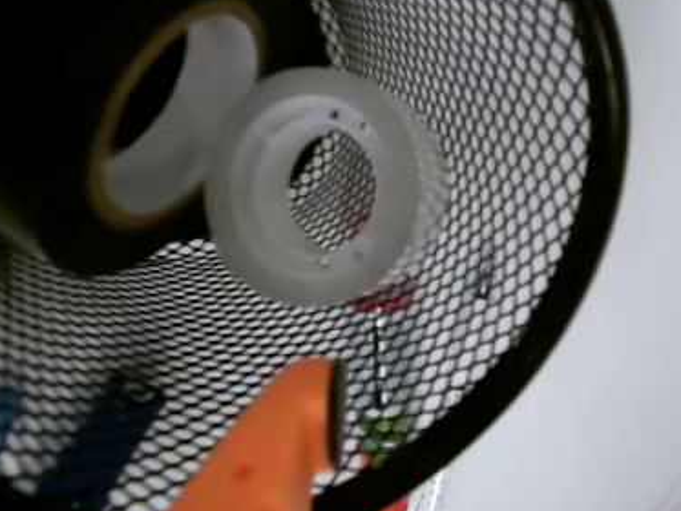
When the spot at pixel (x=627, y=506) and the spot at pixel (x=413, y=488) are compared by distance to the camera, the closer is the spot at pixel (x=413, y=488).
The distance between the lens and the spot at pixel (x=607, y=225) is 9 cm.
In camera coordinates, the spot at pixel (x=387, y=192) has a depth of 11 cm.
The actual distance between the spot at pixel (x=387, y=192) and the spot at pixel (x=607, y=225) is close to 4 cm.
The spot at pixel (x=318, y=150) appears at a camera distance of 17 cm.
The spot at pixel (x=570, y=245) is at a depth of 10 cm.
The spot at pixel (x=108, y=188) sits 11 cm from the camera.
